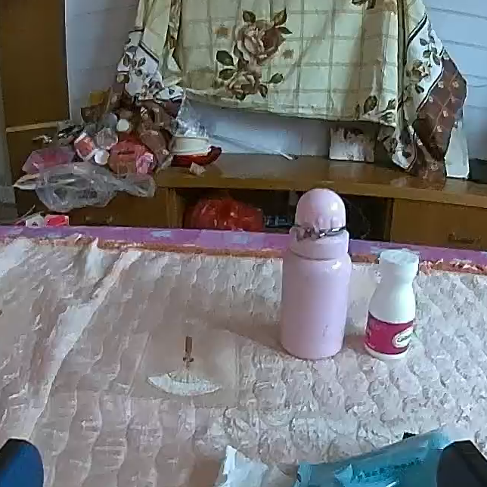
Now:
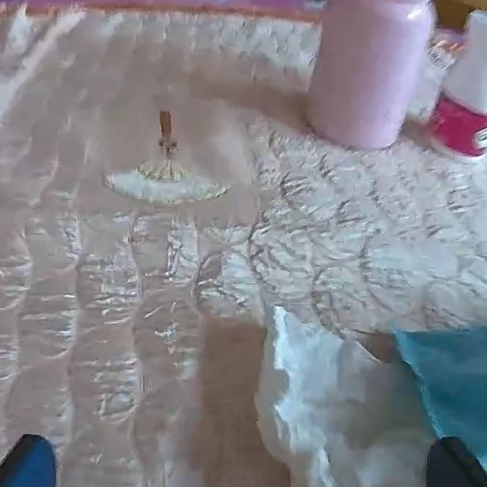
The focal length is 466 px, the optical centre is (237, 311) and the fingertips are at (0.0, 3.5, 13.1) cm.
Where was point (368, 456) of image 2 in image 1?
out of view
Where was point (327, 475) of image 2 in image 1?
out of view
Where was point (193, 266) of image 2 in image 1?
[192, 428]
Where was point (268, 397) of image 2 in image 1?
[216, 486]
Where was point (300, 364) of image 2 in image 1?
[239, 474]
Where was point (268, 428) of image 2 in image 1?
out of view
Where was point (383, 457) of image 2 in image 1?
out of view
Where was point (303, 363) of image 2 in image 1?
[241, 474]
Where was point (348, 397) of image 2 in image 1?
out of view
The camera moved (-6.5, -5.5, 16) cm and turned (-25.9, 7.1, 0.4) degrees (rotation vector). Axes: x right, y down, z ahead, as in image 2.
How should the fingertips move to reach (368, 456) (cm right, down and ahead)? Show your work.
Same point in image 1: out of view, so can't triangulate
Estimated depth ~ 14.4 cm
Right of the camera ~ 4.3 cm
Down from the camera ~ 4.8 cm
From the fingertips = (right, down, depth) - fingertips = (4.3, 4.8, 14.4) - (0.0, 3.5, 13.1) = (4.3, 1.3, 1.3) cm
Between the fingers? maybe
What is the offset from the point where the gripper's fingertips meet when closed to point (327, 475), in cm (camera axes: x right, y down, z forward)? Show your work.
Same point in image 1: out of view, so can't triangulate
Estimated depth ~ 14.0 cm
Right of the camera ~ 2.9 cm
Down from the camera ~ 5.2 cm
From the fingertips = (right, down, depth) - fingertips = (2.9, 5.2, 14.0) - (0.0, 3.5, 13.1) = (2.9, 1.7, 0.9) cm
Between the fingers? no
